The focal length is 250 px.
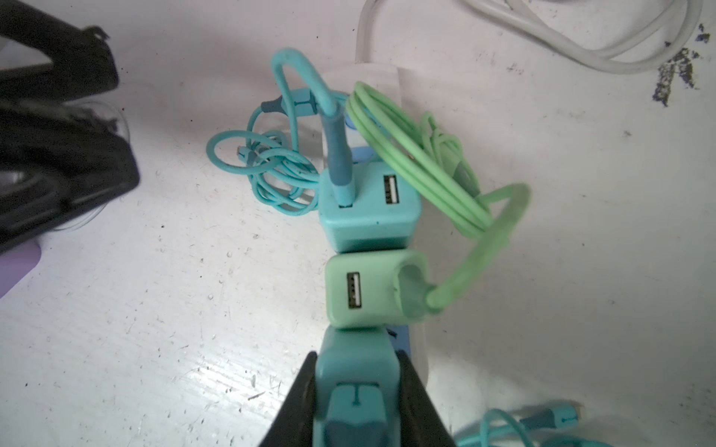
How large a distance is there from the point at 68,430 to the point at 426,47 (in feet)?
1.15

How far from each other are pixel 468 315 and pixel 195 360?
0.590 ft

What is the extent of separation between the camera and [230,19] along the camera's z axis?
0.21 m

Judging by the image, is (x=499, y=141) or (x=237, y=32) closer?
(x=499, y=141)

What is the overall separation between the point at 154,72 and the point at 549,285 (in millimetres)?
327

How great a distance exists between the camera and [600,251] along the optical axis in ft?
0.52

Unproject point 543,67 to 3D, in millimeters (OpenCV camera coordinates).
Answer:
(135, -103, 182)

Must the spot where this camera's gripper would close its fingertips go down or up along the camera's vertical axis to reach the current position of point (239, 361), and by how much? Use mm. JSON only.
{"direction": "down", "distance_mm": 36}

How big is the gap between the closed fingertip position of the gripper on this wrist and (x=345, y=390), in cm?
2.2

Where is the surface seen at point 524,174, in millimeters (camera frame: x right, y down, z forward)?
(114, -29, 170)

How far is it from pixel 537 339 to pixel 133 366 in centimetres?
26.2

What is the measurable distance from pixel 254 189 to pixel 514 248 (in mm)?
173

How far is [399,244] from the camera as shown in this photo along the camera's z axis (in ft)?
0.35

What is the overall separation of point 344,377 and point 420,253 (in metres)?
0.05

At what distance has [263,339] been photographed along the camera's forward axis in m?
0.17

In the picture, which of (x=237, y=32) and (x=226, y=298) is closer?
(x=226, y=298)

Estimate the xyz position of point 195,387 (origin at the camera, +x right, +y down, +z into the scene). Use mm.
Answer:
(-105, 102, 163)

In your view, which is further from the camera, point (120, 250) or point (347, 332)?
point (120, 250)

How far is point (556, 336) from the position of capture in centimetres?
15.3

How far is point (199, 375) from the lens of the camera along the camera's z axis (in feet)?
0.54

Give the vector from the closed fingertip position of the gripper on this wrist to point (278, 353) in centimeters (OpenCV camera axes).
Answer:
(-5.0, 3.1, 6.8)

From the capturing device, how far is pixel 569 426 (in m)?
0.14

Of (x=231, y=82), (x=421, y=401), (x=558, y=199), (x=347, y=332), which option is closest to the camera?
(x=421, y=401)

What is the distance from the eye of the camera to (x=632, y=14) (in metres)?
0.18

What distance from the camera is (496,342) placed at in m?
0.15

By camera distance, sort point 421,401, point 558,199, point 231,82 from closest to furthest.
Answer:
point 421,401, point 558,199, point 231,82

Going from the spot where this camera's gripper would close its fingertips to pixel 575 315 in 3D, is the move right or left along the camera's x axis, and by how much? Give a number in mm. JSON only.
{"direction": "right", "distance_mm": 136}
